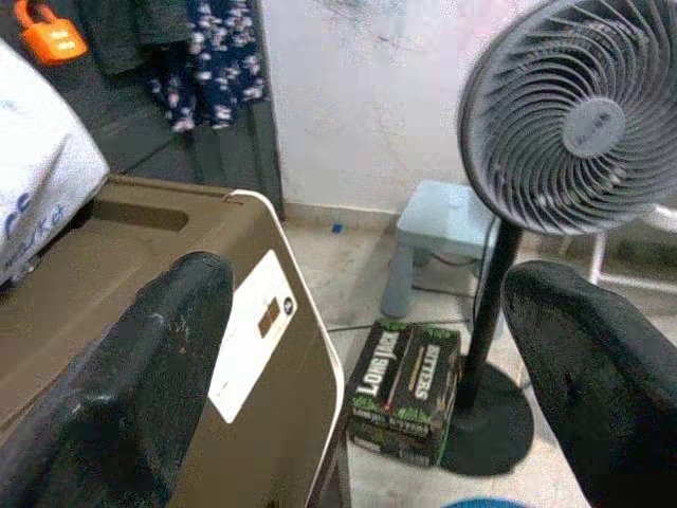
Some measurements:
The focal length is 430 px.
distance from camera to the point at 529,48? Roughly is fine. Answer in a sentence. The camera sees the point at 529,48 at a depth of 43 cm.
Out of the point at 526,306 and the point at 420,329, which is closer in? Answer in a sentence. In this photo, of the point at 526,306 and the point at 420,329, the one closer to the camera is the point at 526,306.
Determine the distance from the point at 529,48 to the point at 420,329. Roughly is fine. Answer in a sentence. The actual distance between the point at 529,48 and the point at 420,329 is close to 61 cm.
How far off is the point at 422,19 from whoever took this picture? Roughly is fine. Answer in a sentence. The camera's distance to the point at 422,19 comes out to 112 cm.
